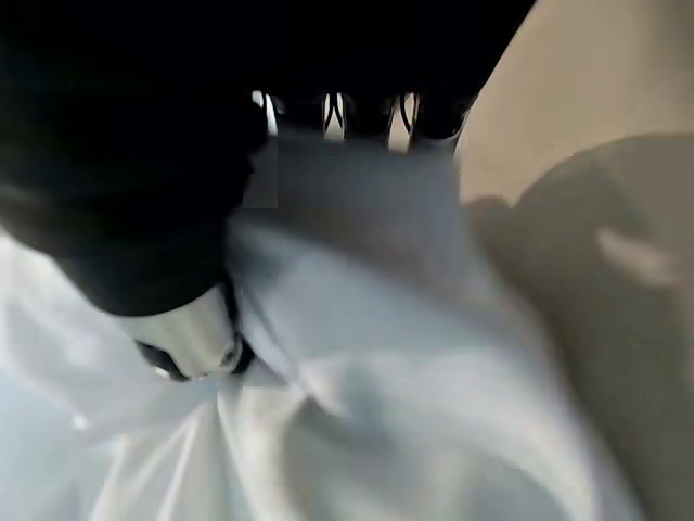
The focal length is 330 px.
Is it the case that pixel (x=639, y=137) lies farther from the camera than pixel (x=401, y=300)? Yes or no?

Yes.

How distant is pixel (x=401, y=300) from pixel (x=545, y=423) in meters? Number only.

0.068

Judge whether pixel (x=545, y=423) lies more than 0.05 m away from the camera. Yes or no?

Yes.

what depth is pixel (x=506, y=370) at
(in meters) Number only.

0.113

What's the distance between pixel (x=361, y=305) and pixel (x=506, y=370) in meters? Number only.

0.055

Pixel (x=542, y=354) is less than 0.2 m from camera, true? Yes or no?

Yes.

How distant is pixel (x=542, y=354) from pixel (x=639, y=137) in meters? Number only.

0.156

